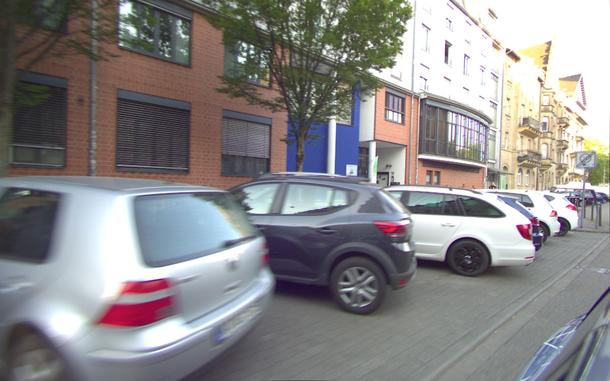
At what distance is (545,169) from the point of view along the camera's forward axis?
44.2 meters

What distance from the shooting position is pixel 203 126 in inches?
466

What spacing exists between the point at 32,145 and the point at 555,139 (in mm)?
55701

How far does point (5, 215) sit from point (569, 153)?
239ft

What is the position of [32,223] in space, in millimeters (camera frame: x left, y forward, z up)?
(1662, 1955, -220)

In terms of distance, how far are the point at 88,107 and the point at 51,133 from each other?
1.19 meters

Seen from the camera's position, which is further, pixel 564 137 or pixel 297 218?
pixel 564 137

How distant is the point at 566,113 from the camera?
53239mm

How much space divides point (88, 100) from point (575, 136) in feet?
249

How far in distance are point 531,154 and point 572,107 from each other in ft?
103

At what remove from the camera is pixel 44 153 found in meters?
8.98

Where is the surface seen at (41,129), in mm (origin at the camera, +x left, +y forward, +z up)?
(7304, 8893, 1556)

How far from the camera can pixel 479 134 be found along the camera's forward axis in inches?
1050

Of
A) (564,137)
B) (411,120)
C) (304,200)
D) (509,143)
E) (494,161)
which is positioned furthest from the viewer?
(564,137)

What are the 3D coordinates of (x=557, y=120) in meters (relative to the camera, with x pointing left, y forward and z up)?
(-39.60, 48.78, 9.86)

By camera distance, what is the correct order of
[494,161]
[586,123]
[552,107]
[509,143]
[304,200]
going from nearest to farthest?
[304,200] < [494,161] < [509,143] < [552,107] < [586,123]

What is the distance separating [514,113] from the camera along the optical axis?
35273 millimetres

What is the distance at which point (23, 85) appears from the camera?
6.14 meters

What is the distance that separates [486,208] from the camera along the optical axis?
5.46 metres

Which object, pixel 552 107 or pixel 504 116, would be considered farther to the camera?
pixel 552 107

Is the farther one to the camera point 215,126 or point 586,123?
point 586,123

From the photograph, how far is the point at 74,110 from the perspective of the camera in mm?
9235

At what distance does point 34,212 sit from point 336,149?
16207 mm
